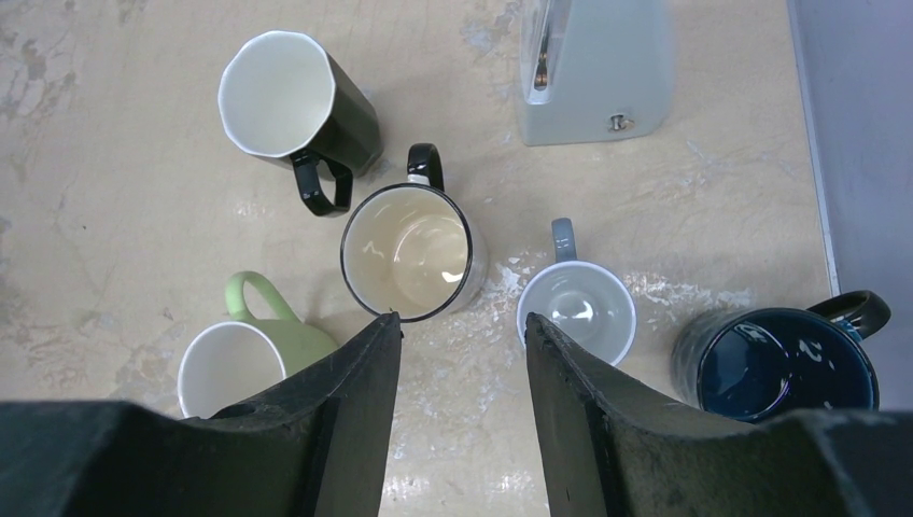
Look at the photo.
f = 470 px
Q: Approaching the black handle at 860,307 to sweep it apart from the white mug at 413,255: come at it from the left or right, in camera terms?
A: Left.
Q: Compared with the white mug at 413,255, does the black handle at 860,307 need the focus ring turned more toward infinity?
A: No.
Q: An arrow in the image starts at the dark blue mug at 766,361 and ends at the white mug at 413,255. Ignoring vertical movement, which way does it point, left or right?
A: Left.
